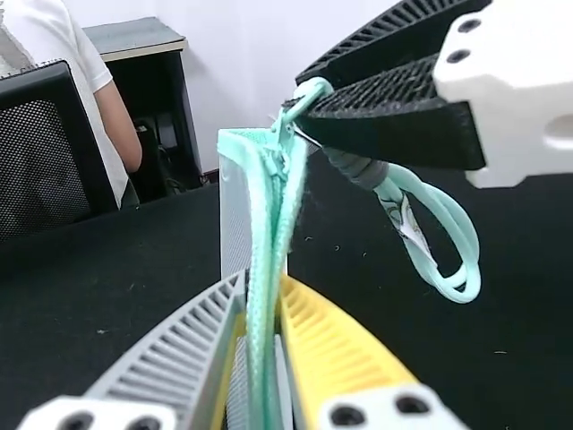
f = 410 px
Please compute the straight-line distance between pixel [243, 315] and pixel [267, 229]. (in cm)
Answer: I get 2.5 centimetres.
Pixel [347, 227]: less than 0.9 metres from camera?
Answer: yes
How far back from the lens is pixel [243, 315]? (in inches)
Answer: Estimated at 4.5 inches.
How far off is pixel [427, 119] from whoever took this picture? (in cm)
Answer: The camera is 10.7 centimetres from pixel [427, 119].
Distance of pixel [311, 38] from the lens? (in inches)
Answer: I'd estimate 53.1 inches.
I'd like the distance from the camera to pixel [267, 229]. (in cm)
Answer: 12.0 centimetres.
